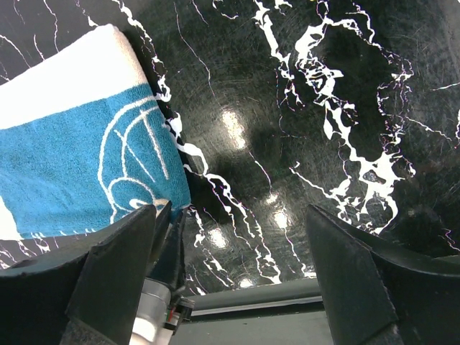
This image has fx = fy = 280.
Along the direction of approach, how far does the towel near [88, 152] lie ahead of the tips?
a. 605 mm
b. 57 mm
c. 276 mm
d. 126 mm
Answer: d
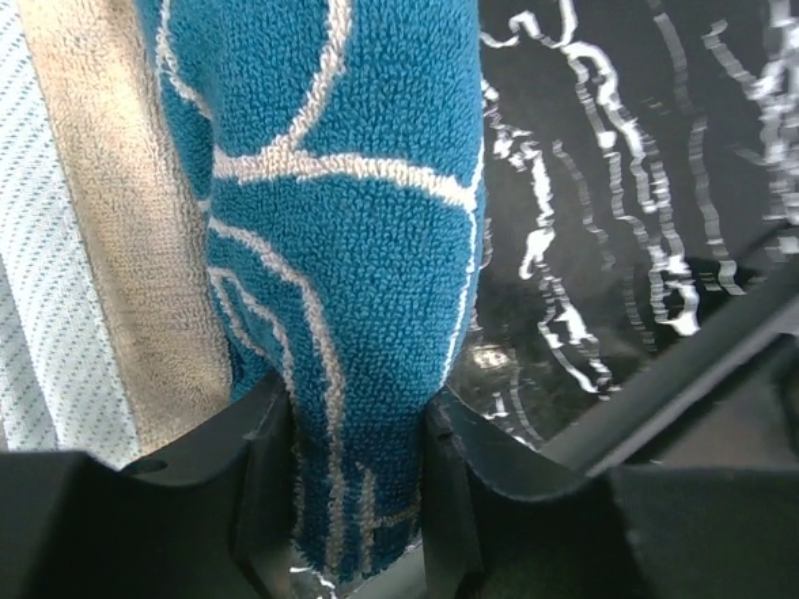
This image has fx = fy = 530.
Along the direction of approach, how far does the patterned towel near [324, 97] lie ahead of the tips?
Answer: 7 mm.
